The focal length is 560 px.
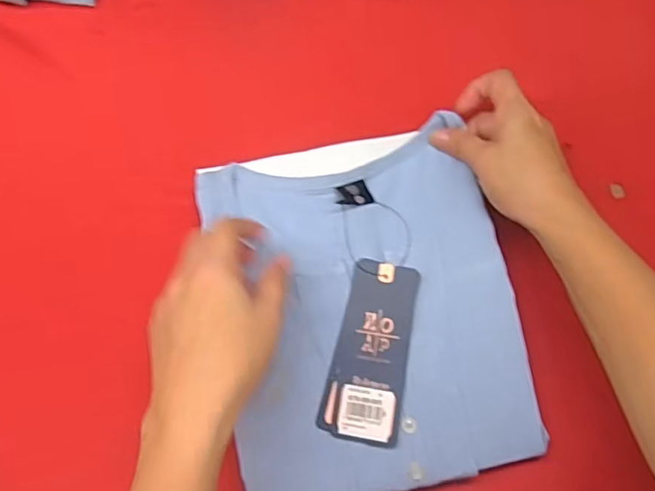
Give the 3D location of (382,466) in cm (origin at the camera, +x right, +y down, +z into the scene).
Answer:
(3.6, 14.6, 37.7)

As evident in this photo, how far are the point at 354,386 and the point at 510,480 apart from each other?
0.418 feet

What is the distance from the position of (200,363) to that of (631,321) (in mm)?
246

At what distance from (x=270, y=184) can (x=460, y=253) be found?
0.150m

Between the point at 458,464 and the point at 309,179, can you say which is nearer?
the point at 458,464

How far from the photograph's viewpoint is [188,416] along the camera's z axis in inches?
11.31

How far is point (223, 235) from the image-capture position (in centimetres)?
34.3

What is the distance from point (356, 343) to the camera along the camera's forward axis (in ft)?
1.281

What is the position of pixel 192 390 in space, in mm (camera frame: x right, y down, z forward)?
(-70, 75, 291)

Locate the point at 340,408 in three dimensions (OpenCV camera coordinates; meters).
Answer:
(0.008, 0.110, 0.382)

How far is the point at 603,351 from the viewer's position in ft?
1.168

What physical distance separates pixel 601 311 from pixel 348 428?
0.577ft

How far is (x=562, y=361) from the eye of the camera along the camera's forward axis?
1.374 ft

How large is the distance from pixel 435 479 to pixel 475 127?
0.259 m

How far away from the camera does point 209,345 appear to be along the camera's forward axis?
30.1 centimetres

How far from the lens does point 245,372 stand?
307 millimetres

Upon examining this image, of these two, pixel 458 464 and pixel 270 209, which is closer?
pixel 458 464

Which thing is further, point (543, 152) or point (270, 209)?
point (270, 209)

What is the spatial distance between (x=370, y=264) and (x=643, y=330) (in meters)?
0.170

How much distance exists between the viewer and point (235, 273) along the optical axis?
0.329 meters

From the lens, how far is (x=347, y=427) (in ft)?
1.244
